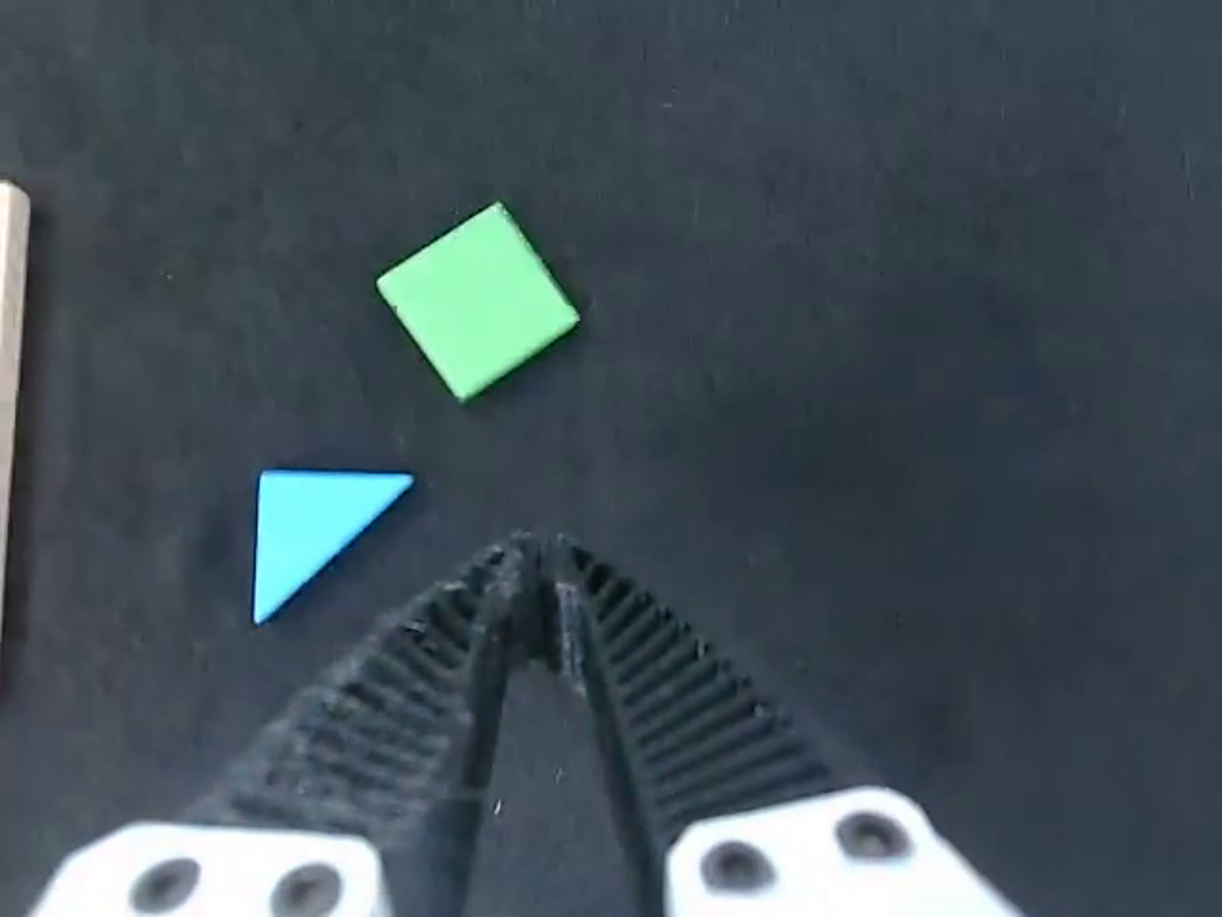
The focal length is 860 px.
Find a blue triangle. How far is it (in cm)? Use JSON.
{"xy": [308, 533], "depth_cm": 20.2}
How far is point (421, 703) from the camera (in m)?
0.094
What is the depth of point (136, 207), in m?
0.204
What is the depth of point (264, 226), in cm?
20.9
